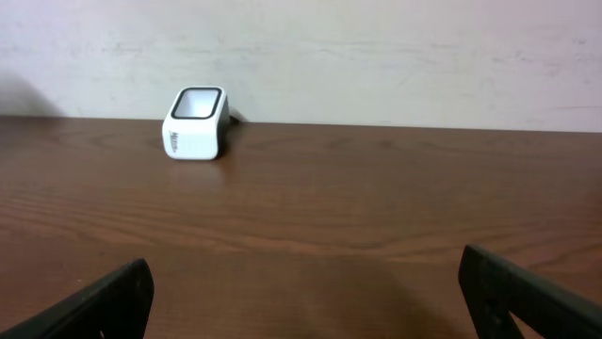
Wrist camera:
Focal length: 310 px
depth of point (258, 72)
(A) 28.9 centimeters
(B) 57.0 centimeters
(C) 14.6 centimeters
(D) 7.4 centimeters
(B)
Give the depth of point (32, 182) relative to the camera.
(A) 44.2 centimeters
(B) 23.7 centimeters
(A)
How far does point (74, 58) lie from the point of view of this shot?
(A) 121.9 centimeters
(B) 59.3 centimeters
(B)
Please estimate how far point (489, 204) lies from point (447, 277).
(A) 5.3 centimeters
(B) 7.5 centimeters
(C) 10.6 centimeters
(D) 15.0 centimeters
(D)
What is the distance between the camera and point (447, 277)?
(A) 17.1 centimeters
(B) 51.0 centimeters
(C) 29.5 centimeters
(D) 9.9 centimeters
(C)
